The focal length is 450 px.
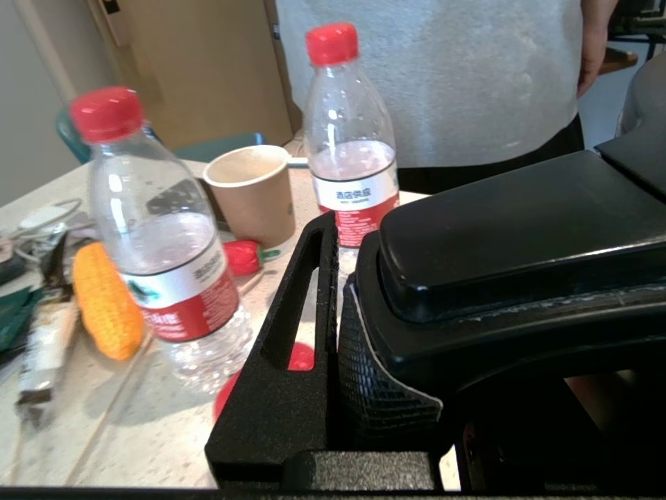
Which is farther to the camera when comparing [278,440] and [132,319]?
[132,319]

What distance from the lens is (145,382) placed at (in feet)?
1.132

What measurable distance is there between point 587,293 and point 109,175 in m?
0.237

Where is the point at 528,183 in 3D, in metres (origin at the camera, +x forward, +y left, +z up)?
(0.080, -0.035, 0.012)

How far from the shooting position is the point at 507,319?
0.065 meters

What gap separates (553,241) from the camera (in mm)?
65

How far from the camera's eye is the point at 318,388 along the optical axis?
79 mm

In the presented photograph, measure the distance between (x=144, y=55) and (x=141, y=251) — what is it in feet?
7.061

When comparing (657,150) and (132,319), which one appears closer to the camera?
(657,150)

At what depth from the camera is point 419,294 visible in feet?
0.220

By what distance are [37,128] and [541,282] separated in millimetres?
1927

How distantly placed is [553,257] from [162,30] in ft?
8.029

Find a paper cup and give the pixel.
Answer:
(251, 191)

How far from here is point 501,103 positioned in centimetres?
51.2

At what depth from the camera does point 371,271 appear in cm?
8.3

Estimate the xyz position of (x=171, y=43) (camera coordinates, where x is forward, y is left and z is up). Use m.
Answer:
(2.186, 0.773, 0.990)

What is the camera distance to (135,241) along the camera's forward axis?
250 mm
